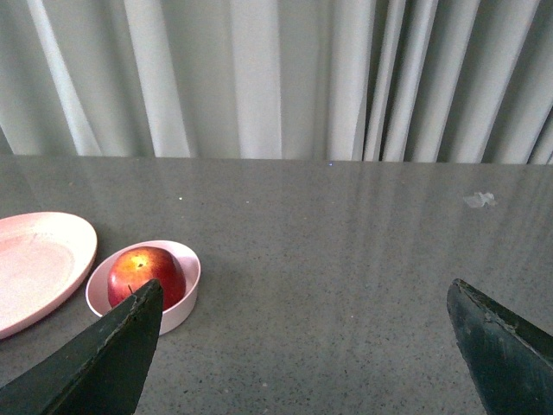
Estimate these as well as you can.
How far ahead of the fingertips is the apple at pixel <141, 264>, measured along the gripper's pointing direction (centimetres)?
That'd be 20 cm.

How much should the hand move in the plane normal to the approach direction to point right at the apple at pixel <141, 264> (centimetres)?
To center the apple at pixel <141, 264> on the tool axis, the gripper moves 14 cm left and 15 cm down.

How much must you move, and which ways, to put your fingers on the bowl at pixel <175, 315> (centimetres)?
Approximately 11 cm left, 20 cm down and 18 cm forward.

